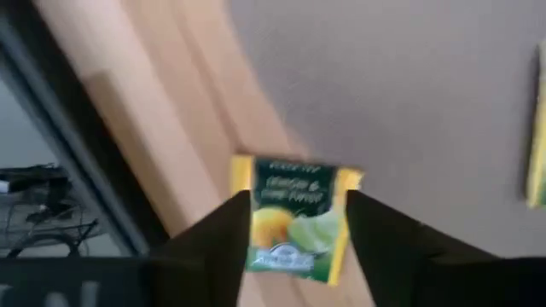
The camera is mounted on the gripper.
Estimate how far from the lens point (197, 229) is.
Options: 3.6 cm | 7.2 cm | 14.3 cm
7.2 cm
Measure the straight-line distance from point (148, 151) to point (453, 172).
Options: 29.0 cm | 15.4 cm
15.4 cm
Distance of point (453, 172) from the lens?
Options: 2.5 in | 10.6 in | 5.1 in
5.1 in
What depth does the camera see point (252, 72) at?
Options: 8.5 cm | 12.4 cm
12.4 cm
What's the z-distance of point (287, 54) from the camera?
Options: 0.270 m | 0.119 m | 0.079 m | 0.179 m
0.119 m
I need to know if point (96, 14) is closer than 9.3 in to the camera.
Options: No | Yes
Yes
